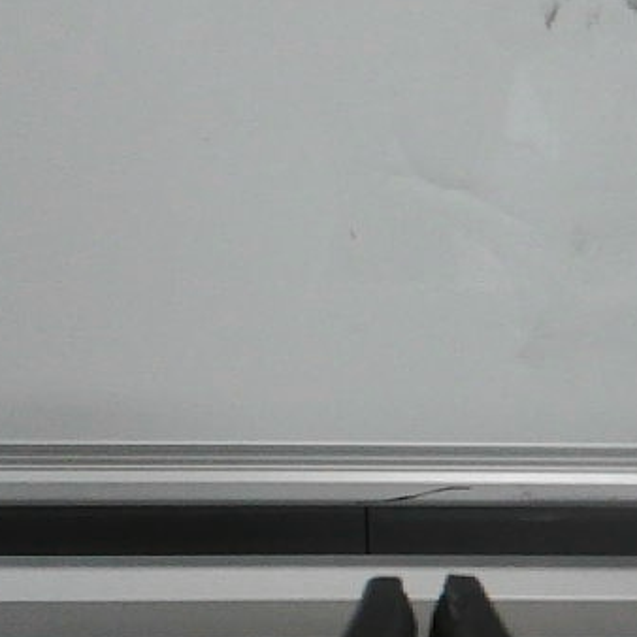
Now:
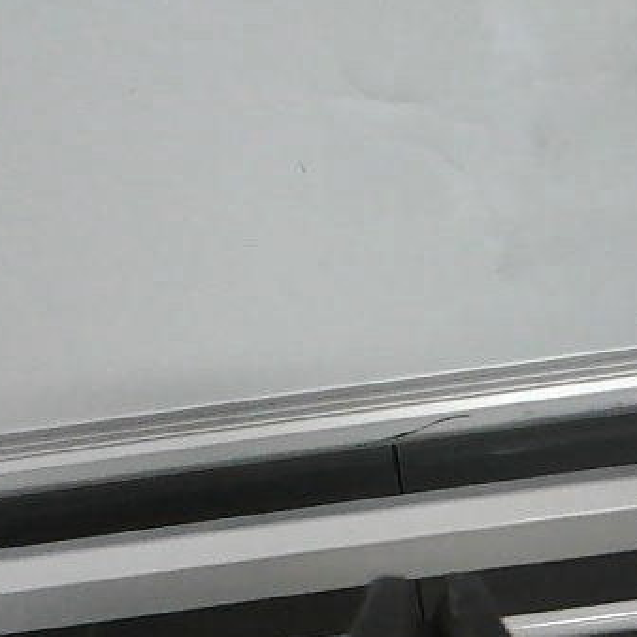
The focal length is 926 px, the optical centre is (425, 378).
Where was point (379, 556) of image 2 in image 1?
hidden
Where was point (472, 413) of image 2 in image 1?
[472, 487]
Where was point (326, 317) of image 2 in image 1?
[349, 377]
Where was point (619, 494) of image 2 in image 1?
[599, 584]
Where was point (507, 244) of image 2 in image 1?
[533, 333]
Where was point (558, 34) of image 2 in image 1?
[611, 150]
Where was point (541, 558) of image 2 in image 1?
out of view
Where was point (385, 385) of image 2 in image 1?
[393, 449]
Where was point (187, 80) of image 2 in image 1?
[258, 140]
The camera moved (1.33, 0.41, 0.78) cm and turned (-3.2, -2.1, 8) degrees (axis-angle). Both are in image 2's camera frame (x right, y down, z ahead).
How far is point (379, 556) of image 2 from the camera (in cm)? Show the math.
Match in image 1: hidden, so can't triangulate
Depth ≈ 28.7 cm
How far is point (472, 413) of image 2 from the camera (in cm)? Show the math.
Match in image 1: (472, 487)
Lens distortion: small
With the camera's turn undone = (472, 487) rotated by (3.2, 2.1, -8) degrees = (517, 425)
Parallax in x = 517 - 472 = 45 px
Pixels from centre = 517 - 425 = 92 px
Depth = (focal length * move right - pixels from centre * move ahead) / parallax = (926 * 1.33 - 92 * 0.78) / 45 = (1231.58 - 71.76) / 45 = 1159.82 / 45 = 25.8 cm
